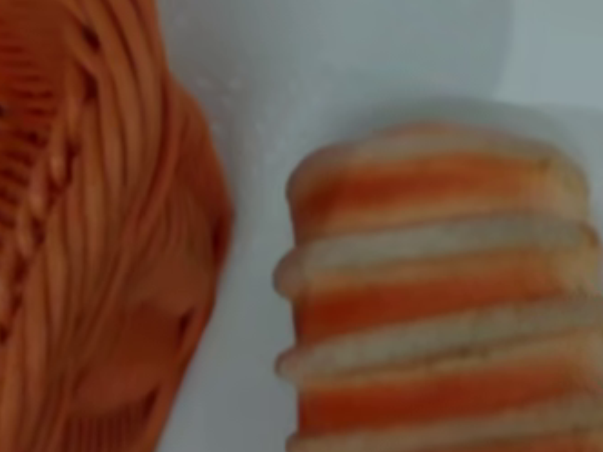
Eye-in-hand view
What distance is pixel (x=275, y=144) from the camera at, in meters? That's 0.315 meters.
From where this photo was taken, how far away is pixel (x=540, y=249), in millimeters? It's about 254 millimeters away.
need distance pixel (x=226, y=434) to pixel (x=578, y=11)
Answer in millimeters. About 150 millimeters apart.
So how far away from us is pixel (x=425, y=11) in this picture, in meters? It's roughly 0.301 meters from the lens.
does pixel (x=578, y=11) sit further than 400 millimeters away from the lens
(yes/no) no
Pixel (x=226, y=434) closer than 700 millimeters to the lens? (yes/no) yes
